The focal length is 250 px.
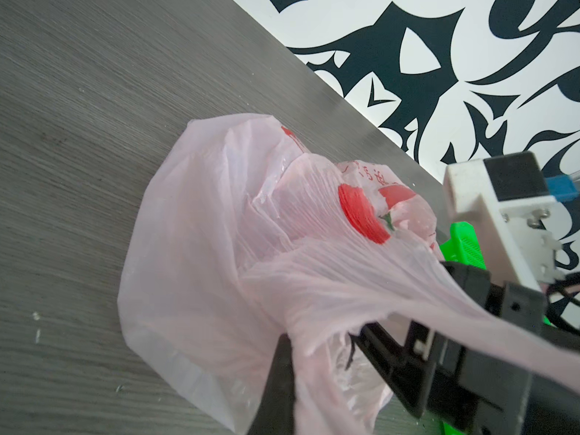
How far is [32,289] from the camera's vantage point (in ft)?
0.515

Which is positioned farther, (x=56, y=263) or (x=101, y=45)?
(x=101, y=45)

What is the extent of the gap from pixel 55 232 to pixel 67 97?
4.75 inches

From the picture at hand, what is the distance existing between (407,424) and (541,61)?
723mm

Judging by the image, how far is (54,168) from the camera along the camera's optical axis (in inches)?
7.43

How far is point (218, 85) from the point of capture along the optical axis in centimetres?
33.8

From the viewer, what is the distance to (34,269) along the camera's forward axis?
6.34 inches

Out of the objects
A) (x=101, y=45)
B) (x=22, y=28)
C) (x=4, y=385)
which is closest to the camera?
(x=4, y=385)

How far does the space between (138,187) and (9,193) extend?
3.04 inches

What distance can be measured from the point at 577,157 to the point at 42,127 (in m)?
1.129

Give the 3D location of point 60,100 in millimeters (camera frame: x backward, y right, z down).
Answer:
(-211, -199, -95)

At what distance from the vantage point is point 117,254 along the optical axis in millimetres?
191

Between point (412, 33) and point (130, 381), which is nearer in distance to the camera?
point (130, 381)

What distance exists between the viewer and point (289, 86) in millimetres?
454

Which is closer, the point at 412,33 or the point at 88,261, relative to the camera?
the point at 88,261

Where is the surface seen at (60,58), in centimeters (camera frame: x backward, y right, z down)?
(-22.6, -21.4, -13.9)

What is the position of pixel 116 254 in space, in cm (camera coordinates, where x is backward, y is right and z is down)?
(-19.1, -13.4, 2.6)

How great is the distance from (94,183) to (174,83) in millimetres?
158

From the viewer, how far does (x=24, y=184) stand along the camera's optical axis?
0.573 ft

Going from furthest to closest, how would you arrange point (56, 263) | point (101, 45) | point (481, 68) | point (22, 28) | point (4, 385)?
point (481, 68) > point (101, 45) > point (22, 28) > point (56, 263) > point (4, 385)

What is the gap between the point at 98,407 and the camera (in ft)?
0.506

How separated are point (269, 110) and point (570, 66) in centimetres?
67.5

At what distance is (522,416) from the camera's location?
0.089m
